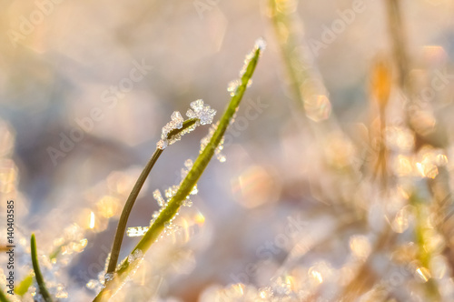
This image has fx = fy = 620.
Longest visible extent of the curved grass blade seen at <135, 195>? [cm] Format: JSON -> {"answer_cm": 1.8}
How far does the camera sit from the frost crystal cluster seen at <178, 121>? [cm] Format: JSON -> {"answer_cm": 6.5}
